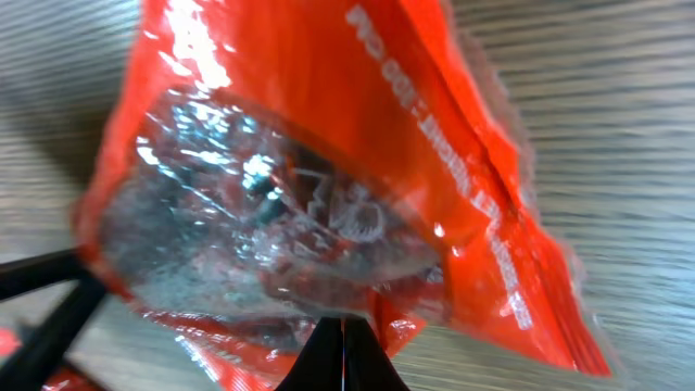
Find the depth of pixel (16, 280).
Approximately 114 millimeters
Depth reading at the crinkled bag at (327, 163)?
Approximately 93 millimeters
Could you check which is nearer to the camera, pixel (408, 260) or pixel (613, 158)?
Pixel (613, 158)
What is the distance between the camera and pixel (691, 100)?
Approximately 69 millimeters
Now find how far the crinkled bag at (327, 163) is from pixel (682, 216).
Approximately 82 millimeters
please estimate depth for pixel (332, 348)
Approximately 70 millimeters
